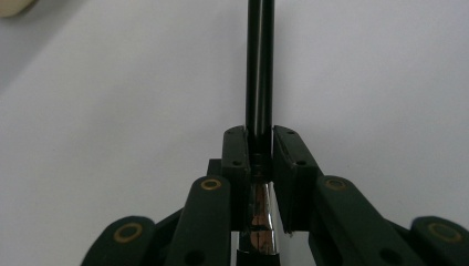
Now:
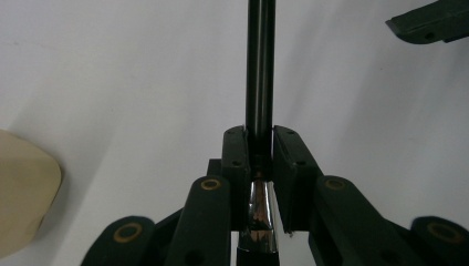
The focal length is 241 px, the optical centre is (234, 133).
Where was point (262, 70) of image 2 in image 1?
moved
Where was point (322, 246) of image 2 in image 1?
on the gripper
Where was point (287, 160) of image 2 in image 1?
on the gripper
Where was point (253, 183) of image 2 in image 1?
moved
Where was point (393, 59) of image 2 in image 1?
out of view
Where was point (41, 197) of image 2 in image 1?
out of view
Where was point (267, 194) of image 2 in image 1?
moved
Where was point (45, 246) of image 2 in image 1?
[30, 35]
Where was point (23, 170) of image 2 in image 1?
out of view
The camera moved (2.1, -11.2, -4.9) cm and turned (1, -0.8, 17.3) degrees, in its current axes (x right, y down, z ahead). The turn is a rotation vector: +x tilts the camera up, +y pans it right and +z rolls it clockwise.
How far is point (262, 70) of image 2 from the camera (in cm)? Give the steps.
Match in image 1: it moved, so can't triangulate
Estimated depth ≈ 8.3 cm
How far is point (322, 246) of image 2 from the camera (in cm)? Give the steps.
Match in image 1: it moves with the camera, so can't triangulate
Estimated depth ≈ 6.7 cm
